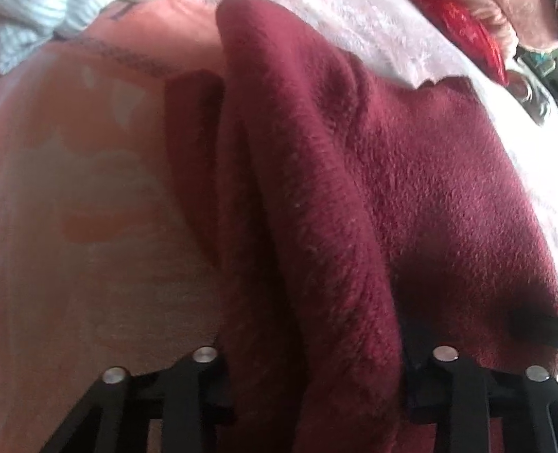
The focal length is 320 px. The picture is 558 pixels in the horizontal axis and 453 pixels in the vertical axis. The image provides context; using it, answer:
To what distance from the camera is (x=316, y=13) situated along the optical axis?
26.1 cm

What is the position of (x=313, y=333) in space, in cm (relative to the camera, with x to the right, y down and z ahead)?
(0.9, 2.9, 8.2)

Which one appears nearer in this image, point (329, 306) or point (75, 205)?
point (329, 306)

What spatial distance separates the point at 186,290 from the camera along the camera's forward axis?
0.132m

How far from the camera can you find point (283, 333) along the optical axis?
3.37 inches

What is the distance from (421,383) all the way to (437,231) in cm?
9.8

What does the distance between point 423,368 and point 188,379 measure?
0.061 meters

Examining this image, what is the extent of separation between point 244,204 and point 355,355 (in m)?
0.057

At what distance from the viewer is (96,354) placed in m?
0.106

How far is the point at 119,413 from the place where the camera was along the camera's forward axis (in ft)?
0.191

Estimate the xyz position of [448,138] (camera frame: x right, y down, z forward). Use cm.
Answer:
(10.8, -5.7, 17.8)

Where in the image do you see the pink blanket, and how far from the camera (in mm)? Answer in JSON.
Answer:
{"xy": [68, 183], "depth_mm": 126}

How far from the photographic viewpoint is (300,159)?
0.097 meters

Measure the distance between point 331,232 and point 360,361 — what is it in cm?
3.7

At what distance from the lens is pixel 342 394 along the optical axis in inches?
2.81

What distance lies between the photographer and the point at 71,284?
0.369 feet

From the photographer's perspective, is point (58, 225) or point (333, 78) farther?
point (333, 78)

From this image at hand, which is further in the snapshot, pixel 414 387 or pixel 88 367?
pixel 88 367
